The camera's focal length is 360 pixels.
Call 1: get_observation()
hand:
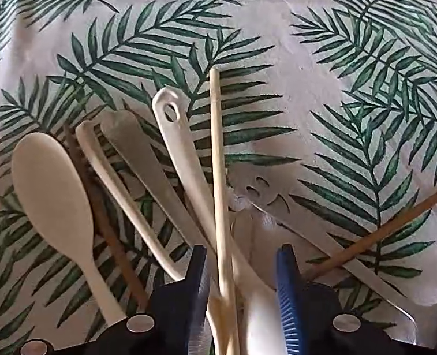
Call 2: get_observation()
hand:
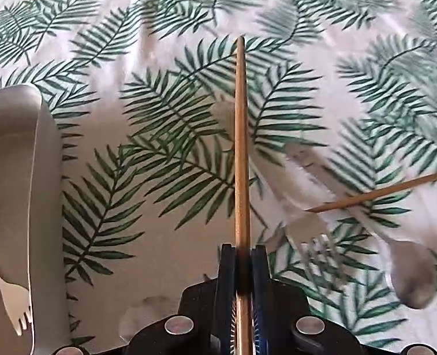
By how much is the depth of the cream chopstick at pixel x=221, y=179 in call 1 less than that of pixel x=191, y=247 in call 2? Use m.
0.066 m
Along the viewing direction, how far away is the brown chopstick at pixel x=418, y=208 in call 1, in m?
approx. 0.159 m
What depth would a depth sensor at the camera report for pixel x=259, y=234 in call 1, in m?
approx. 0.159 m
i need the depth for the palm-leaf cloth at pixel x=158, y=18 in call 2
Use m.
approx. 0.365 m
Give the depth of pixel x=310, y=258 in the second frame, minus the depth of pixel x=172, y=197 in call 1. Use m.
0.059 m
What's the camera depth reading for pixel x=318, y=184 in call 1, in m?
approx. 0.170 m
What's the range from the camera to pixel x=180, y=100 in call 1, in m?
approx. 0.191 m
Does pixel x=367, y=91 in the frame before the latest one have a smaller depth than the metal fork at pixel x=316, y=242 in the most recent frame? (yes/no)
yes
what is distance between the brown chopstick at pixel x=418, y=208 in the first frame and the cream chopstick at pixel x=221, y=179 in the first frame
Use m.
approx. 0.101 m
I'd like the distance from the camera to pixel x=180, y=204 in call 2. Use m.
approx. 0.246 m
